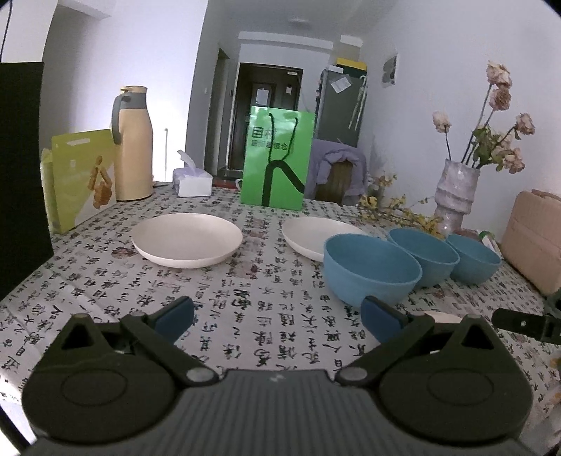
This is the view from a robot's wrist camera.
- From where this photo was taken, how far away is the green paper bag at pixel [277, 160]? (Unit: mm)
- It's roughly 703 mm from the lens.
- Depth reading at the tissue box at pixel [193, 181]? (Unit: mm)
- It's roughly 726 mm from the lens.
- Distance of the tan thermos jug at pixel [132, 144] from the lens? (Unit: mm)
- Approximately 597 mm.
